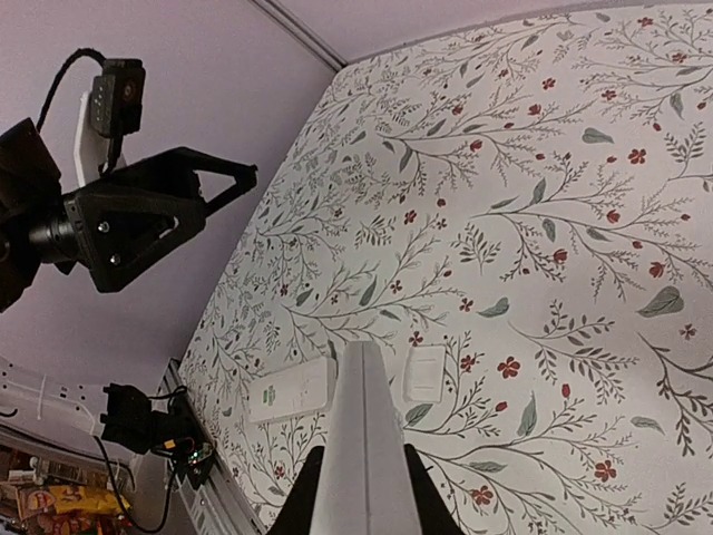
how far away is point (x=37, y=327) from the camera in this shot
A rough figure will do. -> 0.53 meters.
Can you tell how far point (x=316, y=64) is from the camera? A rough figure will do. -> 0.76 meters.
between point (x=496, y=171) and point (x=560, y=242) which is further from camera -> Point (x=496, y=171).
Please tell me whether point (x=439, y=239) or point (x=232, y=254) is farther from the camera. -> Point (x=232, y=254).
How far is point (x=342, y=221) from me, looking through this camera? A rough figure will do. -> 0.48 meters.
